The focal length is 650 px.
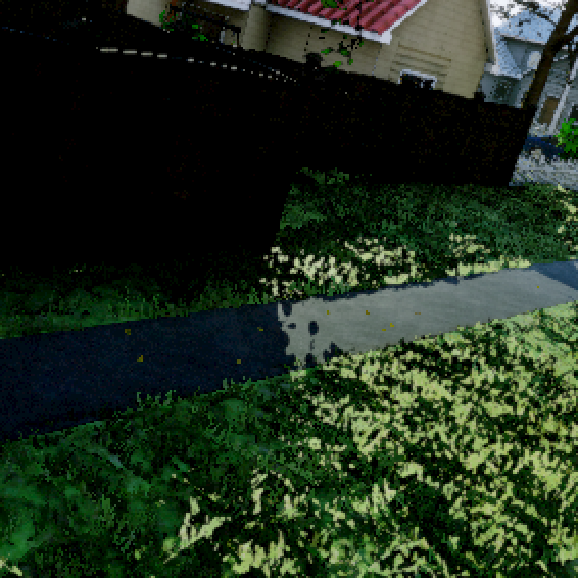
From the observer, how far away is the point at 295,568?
14.7 feet

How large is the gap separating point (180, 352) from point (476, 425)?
9.83 feet

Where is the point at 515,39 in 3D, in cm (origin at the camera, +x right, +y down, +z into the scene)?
(1869, -2074, 5184)

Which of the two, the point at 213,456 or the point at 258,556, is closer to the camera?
the point at 258,556

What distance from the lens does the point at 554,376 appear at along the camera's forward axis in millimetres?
8348

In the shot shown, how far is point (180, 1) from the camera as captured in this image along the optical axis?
23537 millimetres

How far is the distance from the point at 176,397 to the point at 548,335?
6.01 m

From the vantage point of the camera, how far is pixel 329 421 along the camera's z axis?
6036mm

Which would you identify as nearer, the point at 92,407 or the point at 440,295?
the point at 92,407

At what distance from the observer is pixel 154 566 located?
162 inches

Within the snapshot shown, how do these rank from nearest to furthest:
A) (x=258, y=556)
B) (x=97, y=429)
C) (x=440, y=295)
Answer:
1. (x=258, y=556)
2. (x=97, y=429)
3. (x=440, y=295)

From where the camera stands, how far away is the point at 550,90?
156 ft

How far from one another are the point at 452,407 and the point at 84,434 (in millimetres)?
3692

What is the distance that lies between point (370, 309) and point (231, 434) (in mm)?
3502

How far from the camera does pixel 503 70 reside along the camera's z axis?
4975 centimetres

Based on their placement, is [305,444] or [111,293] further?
[111,293]

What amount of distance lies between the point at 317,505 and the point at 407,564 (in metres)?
0.72

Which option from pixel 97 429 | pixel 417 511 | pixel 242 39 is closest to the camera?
pixel 97 429

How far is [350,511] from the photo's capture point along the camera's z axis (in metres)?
5.13

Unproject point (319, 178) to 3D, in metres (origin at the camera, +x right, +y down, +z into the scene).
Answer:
(0.60, -2.27, 12.90)

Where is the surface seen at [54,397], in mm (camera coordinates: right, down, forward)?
(-1825, 797, 5204)

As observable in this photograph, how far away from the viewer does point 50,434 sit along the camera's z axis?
4.86m

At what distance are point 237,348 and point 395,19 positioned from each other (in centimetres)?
1479
